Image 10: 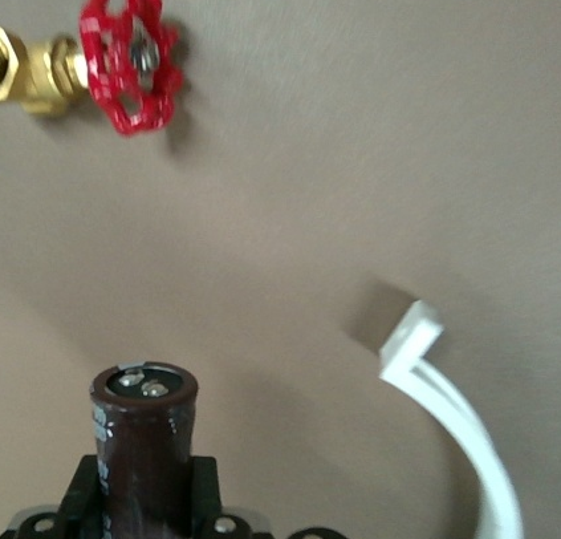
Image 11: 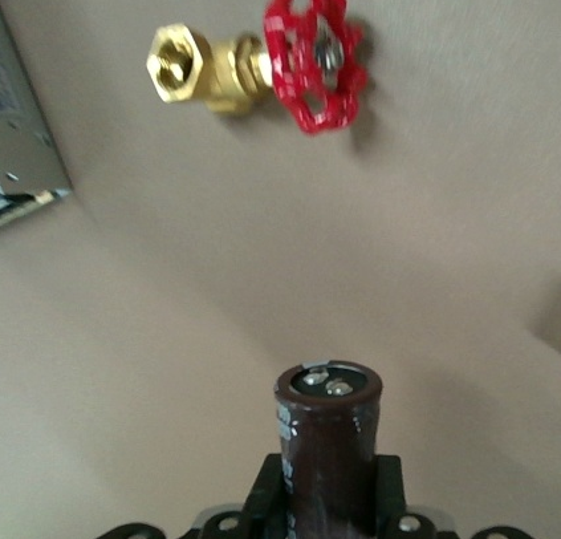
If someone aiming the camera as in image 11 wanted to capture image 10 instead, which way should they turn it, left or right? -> Right
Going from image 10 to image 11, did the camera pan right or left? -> Left
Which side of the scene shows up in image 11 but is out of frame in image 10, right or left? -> Left
